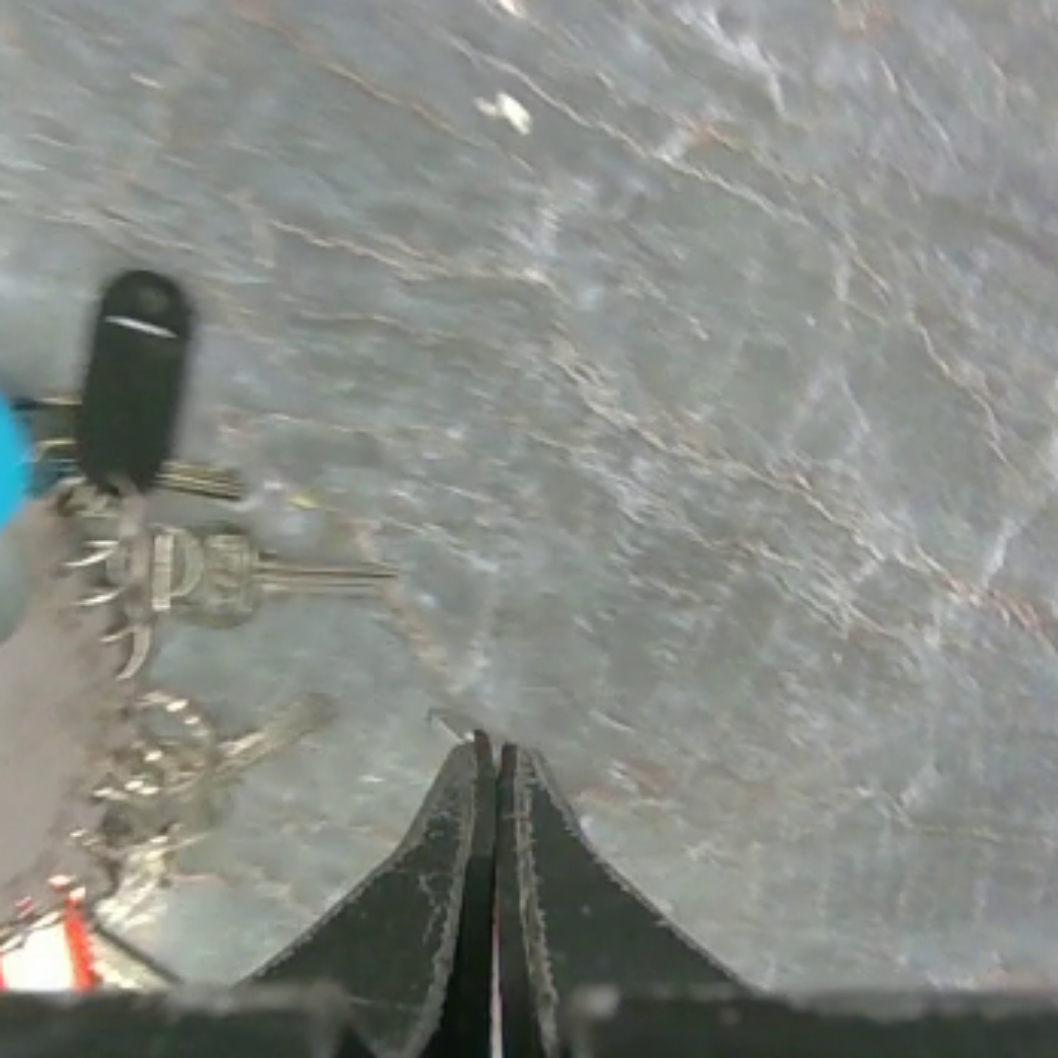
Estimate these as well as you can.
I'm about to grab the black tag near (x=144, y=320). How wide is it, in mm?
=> 20 mm
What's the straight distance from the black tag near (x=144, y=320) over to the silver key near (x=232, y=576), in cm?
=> 5.9 cm
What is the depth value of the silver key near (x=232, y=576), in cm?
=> 26.9 cm
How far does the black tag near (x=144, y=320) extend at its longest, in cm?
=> 4.7 cm
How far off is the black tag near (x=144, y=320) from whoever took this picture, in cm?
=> 25.6 cm
